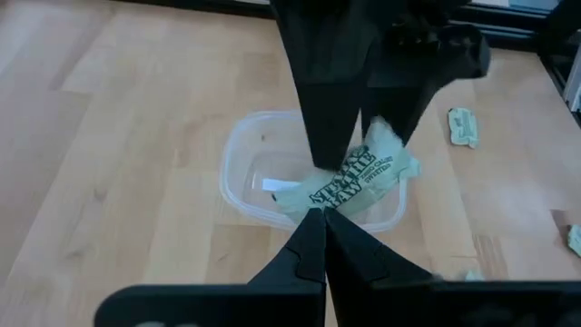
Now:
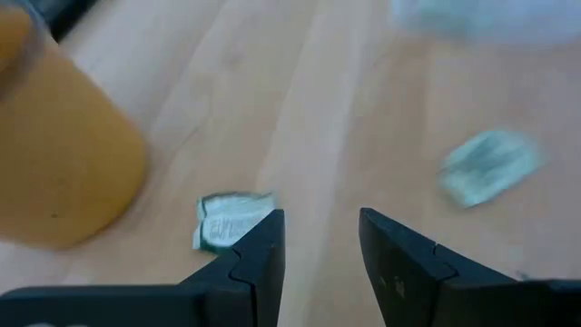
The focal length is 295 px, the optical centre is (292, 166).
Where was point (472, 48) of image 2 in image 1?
hidden
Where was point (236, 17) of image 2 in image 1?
[77, 189]
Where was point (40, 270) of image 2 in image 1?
out of view
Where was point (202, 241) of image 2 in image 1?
out of view
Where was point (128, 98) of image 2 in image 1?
out of view
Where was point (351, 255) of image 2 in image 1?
out of view
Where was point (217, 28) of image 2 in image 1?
[53, 205]
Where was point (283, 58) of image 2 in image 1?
[132, 254]
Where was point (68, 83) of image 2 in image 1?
out of view
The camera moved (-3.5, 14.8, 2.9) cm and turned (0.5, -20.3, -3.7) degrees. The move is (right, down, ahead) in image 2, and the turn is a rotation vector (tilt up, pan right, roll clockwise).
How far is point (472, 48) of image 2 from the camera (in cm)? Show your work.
Same point in image 1: hidden, so can't triangulate
Estimated depth: about 20.0 cm
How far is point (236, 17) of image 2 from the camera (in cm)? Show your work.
Same point in image 1: (77, 189)
Lens distortion: small
With the camera's turn undone = (77, 189) rotated by (-0.5, 20.3, 3.7) degrees = (208, 179)
Parallax in y = 179 - 17 = 162 px
Pixels from centre = 179 - 166 = 13 px
Depth = (focal length * move down - pixels from centre * move ahead) / parallax = (295 * 14.8 - 13 * 2.9) / 162 = (4366 - 37.7) / 162 = 4328.3 / 162 = 26.7 cm
